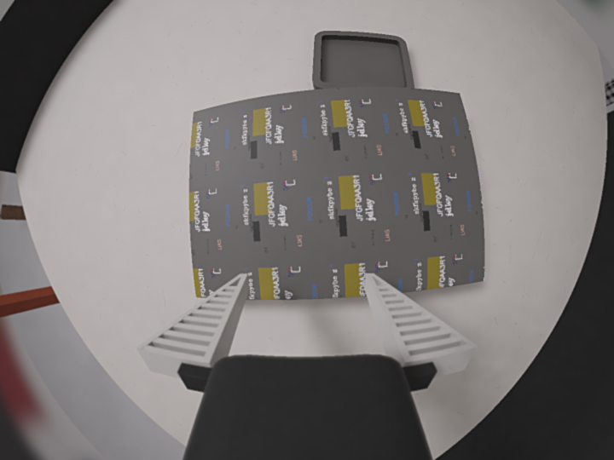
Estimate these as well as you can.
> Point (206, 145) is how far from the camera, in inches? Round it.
7 inches.
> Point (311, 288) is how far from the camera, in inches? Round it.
6 inches.
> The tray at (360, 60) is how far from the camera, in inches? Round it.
7 inches.
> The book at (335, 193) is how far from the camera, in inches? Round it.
6 inches.
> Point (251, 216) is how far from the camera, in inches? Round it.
7 inches.
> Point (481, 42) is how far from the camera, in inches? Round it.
7 inches.
